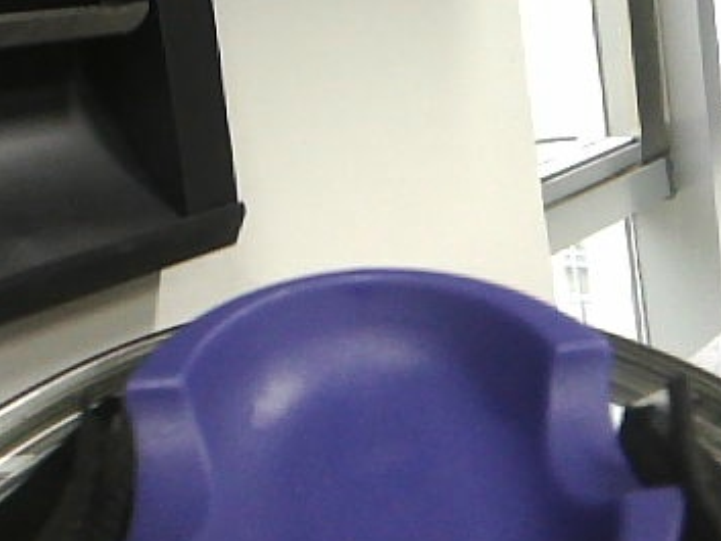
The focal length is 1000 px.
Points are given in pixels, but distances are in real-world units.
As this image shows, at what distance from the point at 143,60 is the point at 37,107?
0.055 m

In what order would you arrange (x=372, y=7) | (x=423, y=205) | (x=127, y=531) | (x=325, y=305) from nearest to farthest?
1. (x=127, y=531)
2. (x=325, y=305)
3. (x=372, y=7)
4. (x=423, y=205)

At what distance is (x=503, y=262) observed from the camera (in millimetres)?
798

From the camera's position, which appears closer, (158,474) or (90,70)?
(158,474)

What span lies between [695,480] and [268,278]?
1.768 ft

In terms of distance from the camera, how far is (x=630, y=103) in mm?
1614

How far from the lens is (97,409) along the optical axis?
98mm

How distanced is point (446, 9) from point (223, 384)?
2.094ft

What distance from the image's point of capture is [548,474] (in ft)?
0.328

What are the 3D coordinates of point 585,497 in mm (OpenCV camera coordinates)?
(21, 21, 97)

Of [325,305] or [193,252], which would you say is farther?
[193,252]

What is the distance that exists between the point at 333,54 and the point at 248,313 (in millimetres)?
541

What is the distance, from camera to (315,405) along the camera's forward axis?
0.110 m

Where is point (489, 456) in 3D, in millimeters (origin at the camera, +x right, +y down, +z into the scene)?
(13, 19, 104)

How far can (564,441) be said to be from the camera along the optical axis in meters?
0.101

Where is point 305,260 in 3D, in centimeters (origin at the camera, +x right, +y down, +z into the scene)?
(-3.5, -0.7, 63.8)

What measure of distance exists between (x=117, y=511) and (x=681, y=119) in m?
1.657

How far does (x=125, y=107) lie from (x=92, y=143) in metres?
0.024

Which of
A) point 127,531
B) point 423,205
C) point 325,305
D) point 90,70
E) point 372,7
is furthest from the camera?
point 423,205

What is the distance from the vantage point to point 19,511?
0.083 metres

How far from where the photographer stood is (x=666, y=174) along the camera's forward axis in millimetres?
1672

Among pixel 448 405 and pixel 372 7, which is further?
pixel 372 7

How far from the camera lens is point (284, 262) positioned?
24.63 inches
